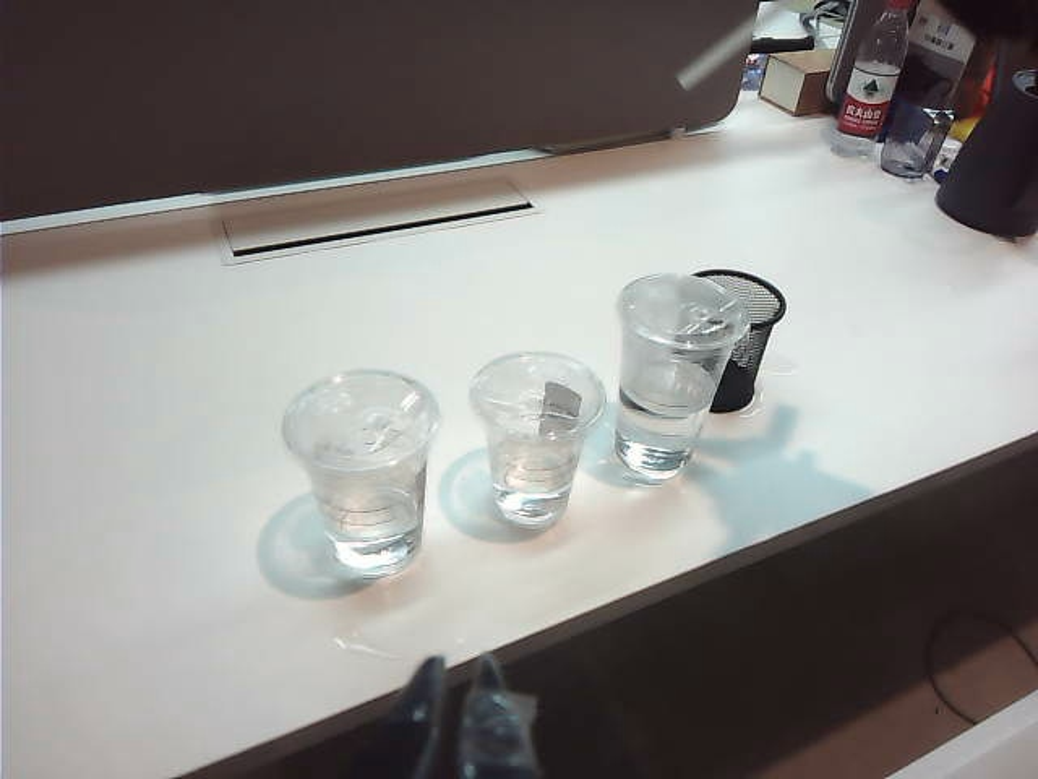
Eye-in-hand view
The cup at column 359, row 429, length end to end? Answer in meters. 0.14
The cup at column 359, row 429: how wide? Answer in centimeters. 8
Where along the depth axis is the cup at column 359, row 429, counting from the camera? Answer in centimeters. 46
